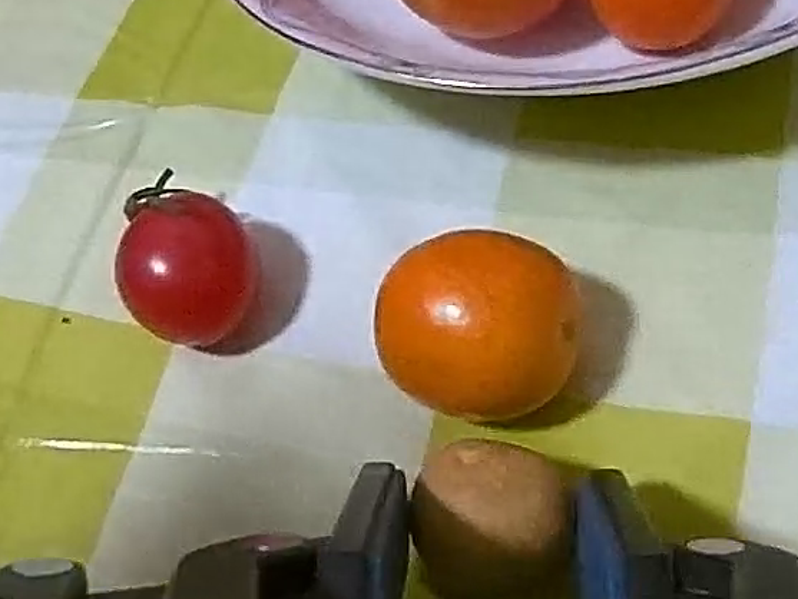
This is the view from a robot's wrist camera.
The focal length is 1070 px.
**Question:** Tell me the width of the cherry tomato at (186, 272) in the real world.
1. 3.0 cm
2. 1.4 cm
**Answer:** 1

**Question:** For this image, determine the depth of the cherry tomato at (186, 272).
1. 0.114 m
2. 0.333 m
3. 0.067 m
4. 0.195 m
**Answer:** 4

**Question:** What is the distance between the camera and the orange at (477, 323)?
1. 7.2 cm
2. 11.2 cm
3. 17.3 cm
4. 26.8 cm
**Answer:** 3

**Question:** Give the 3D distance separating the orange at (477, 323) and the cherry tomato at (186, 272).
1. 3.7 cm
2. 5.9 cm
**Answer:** 2

